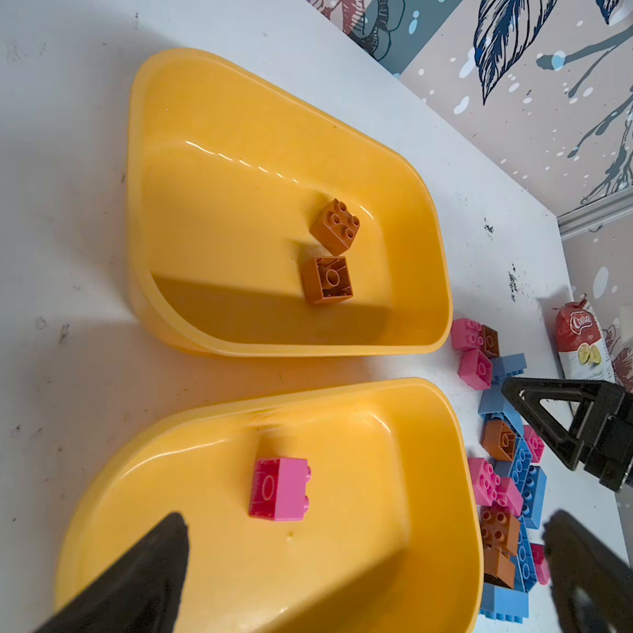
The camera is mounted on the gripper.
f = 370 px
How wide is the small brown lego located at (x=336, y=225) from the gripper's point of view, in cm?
3.4

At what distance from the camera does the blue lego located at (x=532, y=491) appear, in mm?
414

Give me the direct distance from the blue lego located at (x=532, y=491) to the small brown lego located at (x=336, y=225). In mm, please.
350

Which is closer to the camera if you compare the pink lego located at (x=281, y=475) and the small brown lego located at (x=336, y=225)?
pink lego

